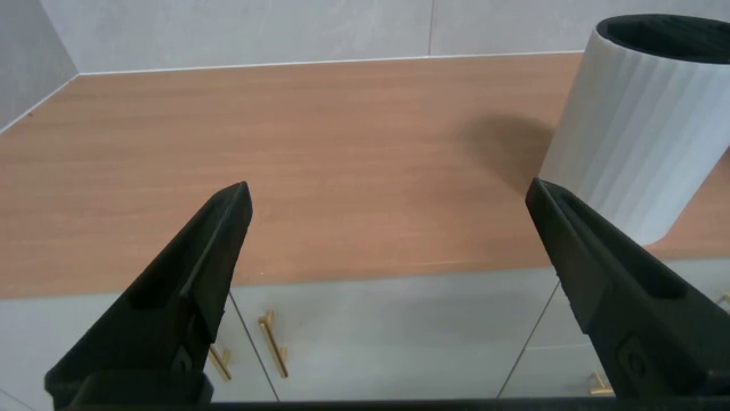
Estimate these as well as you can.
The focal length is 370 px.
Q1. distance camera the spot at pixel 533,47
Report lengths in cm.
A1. 84.1 centimetres

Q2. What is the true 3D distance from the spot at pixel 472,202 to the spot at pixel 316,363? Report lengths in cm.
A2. 33.6 centimetres

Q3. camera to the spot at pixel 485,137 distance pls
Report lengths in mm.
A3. 580 millimetres

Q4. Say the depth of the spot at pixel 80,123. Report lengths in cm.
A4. 62.9 centimetres

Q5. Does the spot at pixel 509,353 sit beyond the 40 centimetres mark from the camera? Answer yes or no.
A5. yes

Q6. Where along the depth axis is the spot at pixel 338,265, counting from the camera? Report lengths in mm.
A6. 388 millimetres

